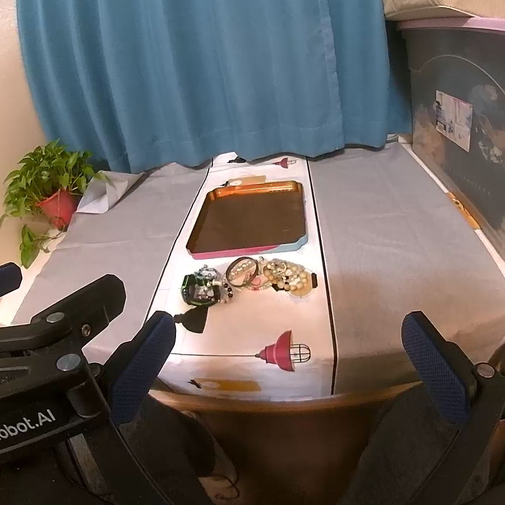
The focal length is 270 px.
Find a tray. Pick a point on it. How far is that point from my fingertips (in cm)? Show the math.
Where the fingertips would meet: at (289, 307), depth: about 12.9 cm
Tray: at (248, 218), depth: about 61.1 cm
Forward = object depth - fingertip depth = 61.1 - 12.9 = 48.2 cm
Right of the fingertips: about -9.0 cm
Down from the fingertips: about -6.9 cm
Distance = sqrt(forward^2 + right^2 + down^2) = sqrt(48.2^2 + (-9.0)^2 + (-6.9)^2) = 49.5 cm
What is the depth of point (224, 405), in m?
0.656
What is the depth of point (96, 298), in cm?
8.6
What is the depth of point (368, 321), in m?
0.373
